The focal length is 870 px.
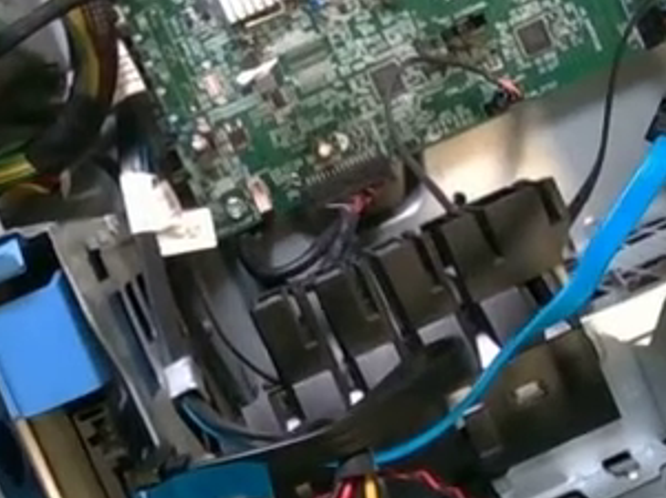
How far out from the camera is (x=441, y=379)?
0.20 metres

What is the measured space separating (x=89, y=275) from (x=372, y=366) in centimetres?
9.4

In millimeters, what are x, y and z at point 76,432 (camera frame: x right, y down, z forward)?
(-60, 43, 202)

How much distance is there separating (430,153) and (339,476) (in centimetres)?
19.9

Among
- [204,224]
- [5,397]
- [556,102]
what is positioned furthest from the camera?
[556,102]

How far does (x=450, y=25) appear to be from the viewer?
336 mm

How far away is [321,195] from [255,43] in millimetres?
64

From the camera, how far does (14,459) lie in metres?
0.23

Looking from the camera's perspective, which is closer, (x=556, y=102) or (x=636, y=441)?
(x=636, y=441)

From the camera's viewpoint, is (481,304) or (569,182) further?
(569,182)

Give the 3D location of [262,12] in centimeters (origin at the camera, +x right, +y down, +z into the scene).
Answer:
(-2.7, -9.0, 32.7)

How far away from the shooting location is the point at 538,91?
34.1 cm

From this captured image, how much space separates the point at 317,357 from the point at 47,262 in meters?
0.10

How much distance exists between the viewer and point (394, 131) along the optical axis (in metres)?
0.31

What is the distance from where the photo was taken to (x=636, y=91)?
14.06 inches

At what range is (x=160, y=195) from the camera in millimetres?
274

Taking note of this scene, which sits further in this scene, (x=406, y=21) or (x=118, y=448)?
(x=406, y=21)

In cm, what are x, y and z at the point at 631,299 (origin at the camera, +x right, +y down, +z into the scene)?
(8.9, 1.5, 26.9)

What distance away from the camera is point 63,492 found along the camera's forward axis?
0.669ft

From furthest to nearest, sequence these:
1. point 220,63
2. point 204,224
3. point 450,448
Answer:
point 220,63, point 204,224, point 450,448

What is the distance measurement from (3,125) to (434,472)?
18.5cm

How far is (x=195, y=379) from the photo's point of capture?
0.838 feet

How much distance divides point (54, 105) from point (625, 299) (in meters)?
0.21
